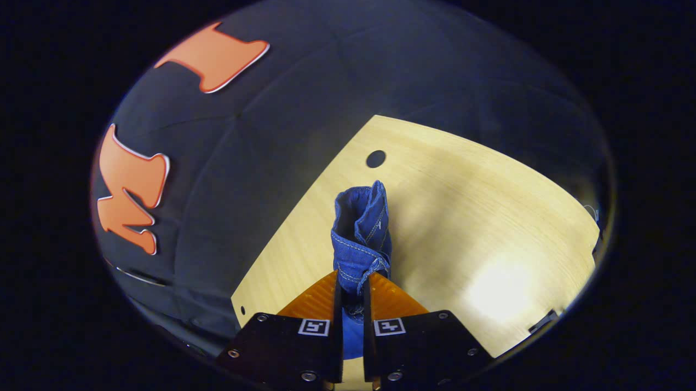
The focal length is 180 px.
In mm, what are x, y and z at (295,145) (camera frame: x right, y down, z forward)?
(-122, -135, 382)

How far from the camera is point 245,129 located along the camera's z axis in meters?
0.28

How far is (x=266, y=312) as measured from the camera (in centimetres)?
37.5

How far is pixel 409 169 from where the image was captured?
12.64 inches

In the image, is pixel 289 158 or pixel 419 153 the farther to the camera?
pixel 289 158

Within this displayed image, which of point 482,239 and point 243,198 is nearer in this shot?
point 482,239

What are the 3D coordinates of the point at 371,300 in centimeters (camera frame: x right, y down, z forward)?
(1.4, 7.3, 8.9)

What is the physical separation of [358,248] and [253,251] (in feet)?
1.72

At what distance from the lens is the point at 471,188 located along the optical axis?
228mm

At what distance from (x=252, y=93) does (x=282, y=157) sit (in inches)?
7.34

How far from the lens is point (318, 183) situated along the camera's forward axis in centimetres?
48.0

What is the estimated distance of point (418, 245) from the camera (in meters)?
0.24

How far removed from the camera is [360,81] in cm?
36.2

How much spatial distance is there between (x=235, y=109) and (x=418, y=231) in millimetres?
404

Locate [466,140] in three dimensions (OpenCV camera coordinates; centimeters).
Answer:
(23.0, -12.4, 26.9)

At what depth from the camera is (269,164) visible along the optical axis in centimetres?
36.6

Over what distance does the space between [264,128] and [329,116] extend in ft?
0.54

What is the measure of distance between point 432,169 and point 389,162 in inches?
3.94

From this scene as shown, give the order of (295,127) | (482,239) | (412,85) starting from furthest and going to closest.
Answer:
(412,85) → (295,127) → (482,239)

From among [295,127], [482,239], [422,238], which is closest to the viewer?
[482,239]

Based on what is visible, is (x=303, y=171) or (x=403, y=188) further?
(x=303, y=171)

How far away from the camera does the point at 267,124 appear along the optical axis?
0.30 m

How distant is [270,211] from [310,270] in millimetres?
219
